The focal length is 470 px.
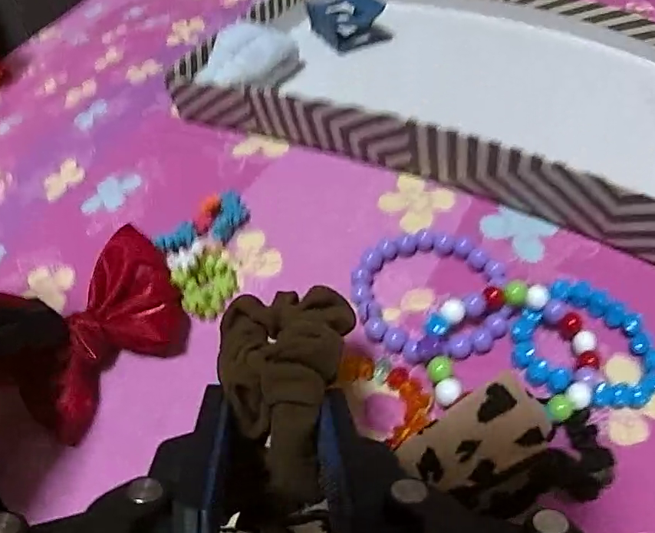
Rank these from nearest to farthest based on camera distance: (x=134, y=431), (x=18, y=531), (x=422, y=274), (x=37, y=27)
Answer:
(x=18, y=531) < (x=134, y=431) < (x=422, y=274) < (x=37, y=27)

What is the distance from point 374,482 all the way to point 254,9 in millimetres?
369

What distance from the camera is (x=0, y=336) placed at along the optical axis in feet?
0.495

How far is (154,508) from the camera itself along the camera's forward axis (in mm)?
67

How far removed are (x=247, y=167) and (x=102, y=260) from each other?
0.107 meters

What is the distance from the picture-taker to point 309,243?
22.8 centimetres

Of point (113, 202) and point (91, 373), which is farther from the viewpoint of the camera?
point (113, 202)

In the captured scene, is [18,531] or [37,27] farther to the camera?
[37,27]

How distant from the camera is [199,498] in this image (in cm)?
7.2

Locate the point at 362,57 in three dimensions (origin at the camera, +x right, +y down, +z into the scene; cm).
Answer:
(3.0, -15.7, 33.1)

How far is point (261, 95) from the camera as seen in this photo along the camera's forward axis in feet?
0.831

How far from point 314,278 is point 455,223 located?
0.242ft

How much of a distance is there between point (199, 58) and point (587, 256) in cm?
28.4

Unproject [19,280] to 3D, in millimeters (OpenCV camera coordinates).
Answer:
(-192, 8, 249)

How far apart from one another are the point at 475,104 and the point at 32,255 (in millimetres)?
301

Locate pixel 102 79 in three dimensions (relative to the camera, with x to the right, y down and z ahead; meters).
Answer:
(-0.223, -0.194, 0.411)

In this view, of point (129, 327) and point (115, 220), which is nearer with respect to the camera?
point (129, 327)

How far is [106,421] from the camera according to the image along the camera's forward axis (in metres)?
0.183

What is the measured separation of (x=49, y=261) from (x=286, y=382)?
0.213m

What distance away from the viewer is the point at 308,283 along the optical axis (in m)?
0.213

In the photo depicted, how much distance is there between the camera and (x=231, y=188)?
0.264m

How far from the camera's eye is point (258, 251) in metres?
0.230

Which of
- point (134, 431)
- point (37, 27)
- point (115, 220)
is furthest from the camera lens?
point (37, 27)
